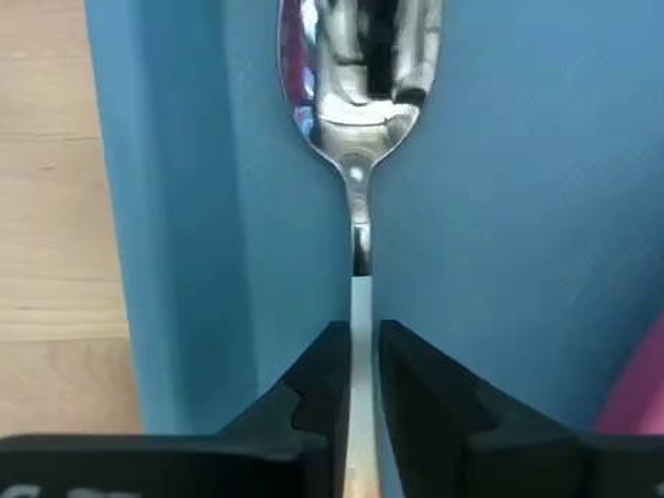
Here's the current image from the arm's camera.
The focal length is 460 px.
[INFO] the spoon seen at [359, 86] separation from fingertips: 5.7 centimeters
